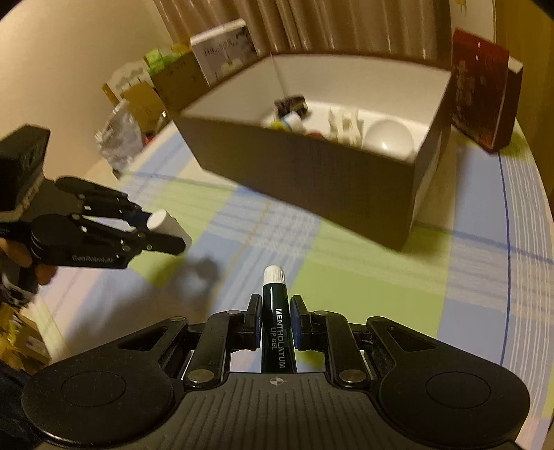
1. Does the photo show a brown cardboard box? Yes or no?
yes
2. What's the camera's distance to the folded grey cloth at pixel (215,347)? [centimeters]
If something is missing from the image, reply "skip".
skip
